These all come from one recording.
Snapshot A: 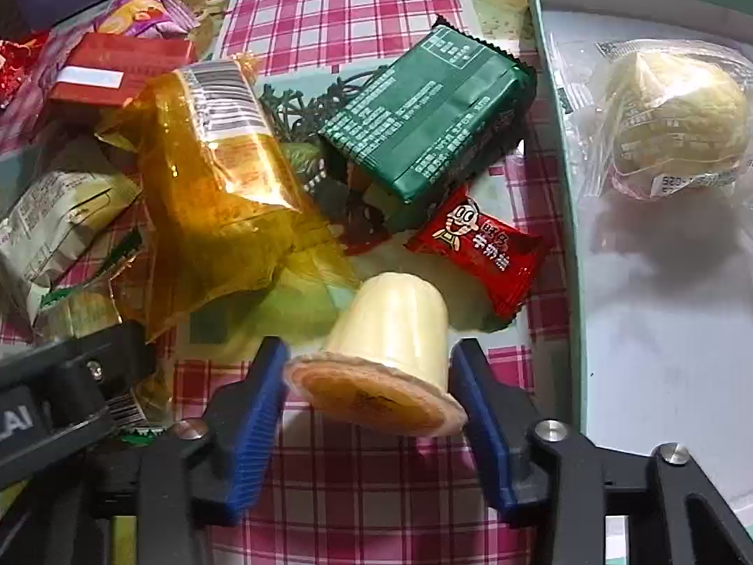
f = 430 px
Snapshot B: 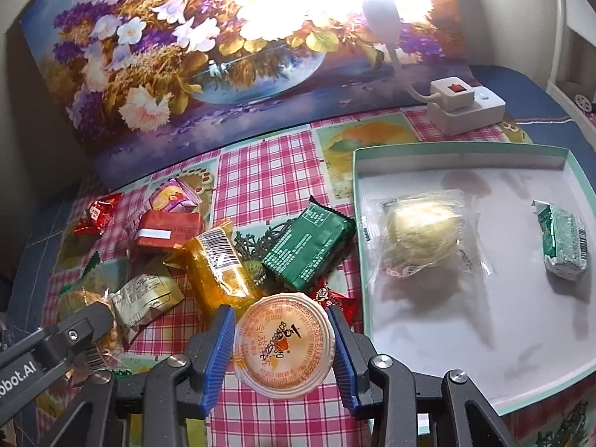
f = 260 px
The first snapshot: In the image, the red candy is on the right.
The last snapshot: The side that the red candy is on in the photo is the left.
